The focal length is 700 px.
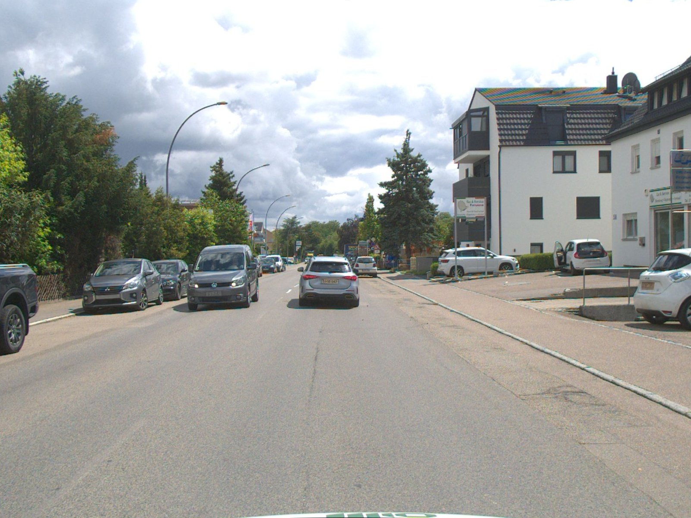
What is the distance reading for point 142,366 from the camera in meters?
9.65

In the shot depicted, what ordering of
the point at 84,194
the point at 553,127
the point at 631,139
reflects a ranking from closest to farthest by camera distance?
the point at 84,194 → the point at 631,139 → the point at 553,127

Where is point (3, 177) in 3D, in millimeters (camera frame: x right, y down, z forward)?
(-9662, -2197, 19690)

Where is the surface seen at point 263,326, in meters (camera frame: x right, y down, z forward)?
(-1.72, 1.36, 14.70)

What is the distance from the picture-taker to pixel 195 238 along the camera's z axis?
4830 centimetres

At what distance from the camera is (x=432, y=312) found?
18951 mm

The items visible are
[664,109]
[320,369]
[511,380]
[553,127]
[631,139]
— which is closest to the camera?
[511,380]

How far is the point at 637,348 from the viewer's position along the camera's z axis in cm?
1087

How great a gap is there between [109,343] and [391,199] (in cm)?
5349

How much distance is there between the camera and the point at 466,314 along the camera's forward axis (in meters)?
18.2

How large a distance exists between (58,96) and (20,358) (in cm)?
1751

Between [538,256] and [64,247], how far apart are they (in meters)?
23.1

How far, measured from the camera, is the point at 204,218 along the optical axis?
160ft

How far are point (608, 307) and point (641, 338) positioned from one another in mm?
6481

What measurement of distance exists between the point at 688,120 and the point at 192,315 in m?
24.0

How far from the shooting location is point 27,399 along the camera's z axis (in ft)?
25.0

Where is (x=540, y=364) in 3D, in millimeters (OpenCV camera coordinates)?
(2791, 1448, 10019)

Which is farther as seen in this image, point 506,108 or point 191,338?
point 506,108

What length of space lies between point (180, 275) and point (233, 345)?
13.9 metres

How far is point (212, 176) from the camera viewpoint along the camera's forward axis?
258 feet

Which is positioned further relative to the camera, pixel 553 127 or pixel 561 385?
pixel 553 127

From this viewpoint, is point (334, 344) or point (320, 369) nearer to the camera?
point (320, 369)

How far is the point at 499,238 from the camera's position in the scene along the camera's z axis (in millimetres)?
45115
